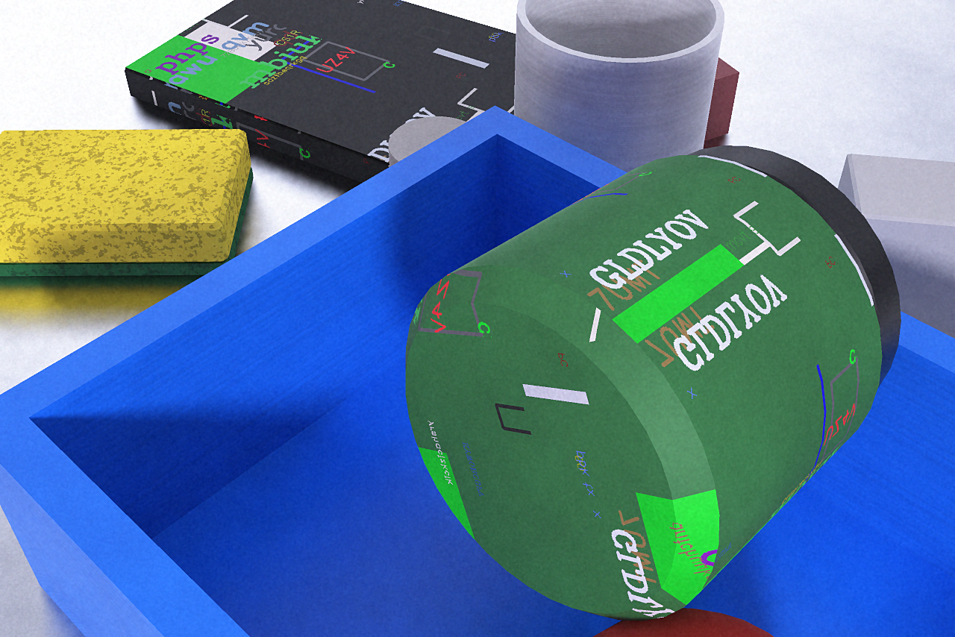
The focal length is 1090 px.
- depth reading for the point at (947,424): 29.7 centimetres
- measured depth of the sponge at (121,201): 42.3 centimetres
- camera range to the book at (328,74): 51.0 centimetres
- depth at the jar at (651,374): 20.8 centimetres
- the point at (45,587) camera range: 32.1 centimetres
- distance the sponge at (121,201) to the point at (390,370): 13.0 centimetres
- distant one of the point at (453,202), the point at (774,307): the point at (453,202)
